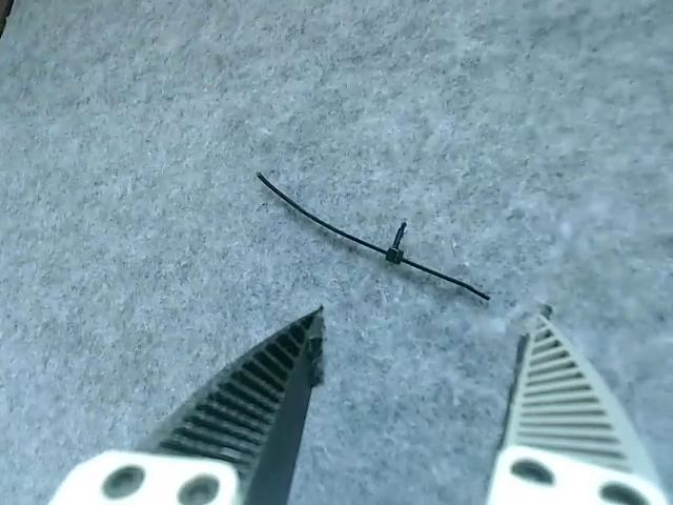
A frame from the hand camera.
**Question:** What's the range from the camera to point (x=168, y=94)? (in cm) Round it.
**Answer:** 25cm

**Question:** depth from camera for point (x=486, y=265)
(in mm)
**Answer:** 148mm

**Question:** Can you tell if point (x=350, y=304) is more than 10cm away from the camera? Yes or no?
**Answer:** yes

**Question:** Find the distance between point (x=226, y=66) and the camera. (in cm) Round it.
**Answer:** 24cm

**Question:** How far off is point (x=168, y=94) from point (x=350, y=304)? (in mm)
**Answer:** 163mm

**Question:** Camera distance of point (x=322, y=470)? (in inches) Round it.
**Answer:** 6in

